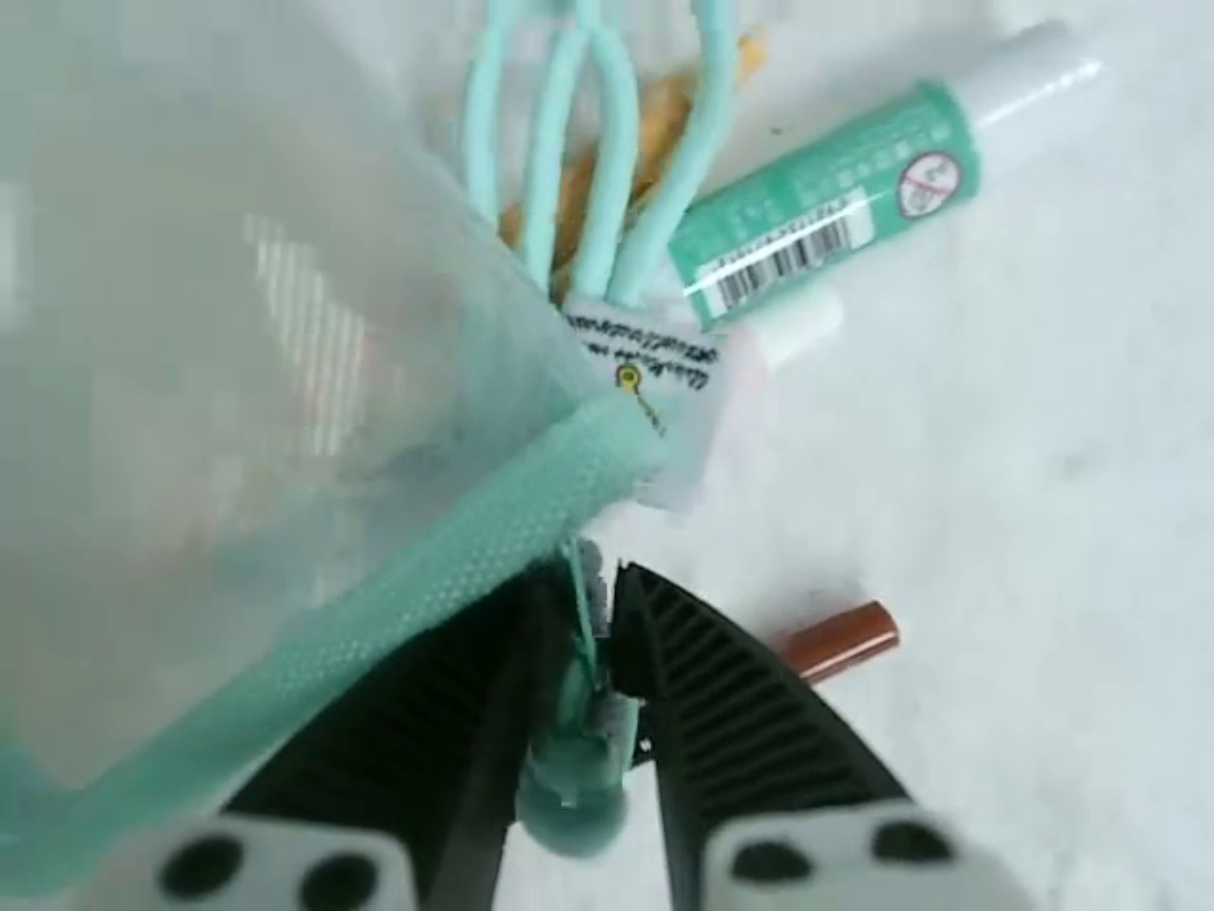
The distance from the camera to the pouch at column 249, row 342 is 15.4 cm.
The range from the camera to the barcode at column 780, row 257 is 15.3 cm.
Edge to edge, the round red-ringed sign at column 930, row 179 spans 1.3 cm.
